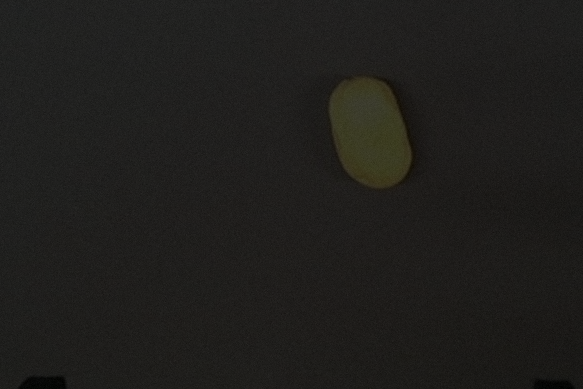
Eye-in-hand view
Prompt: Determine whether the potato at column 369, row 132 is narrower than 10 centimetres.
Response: yes

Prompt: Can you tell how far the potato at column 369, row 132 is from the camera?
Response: around 57.5 centimetres

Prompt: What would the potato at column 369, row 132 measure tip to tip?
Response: around 8.7 centimetres

